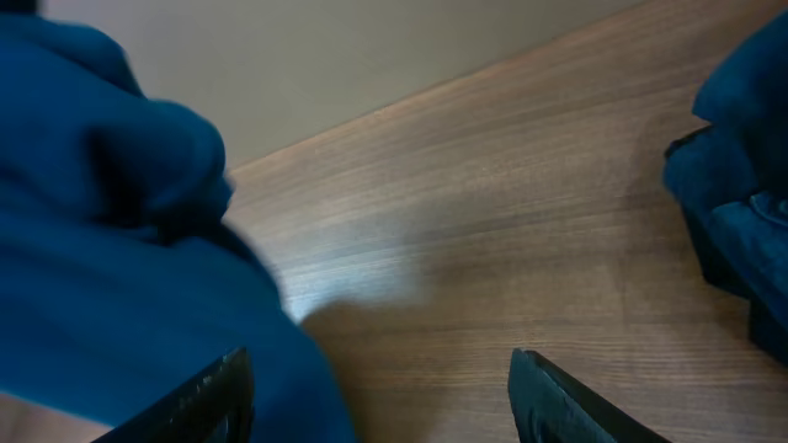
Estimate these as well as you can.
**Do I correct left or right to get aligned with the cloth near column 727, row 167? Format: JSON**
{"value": "right"}

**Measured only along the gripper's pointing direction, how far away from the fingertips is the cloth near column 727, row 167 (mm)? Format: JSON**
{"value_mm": 173}

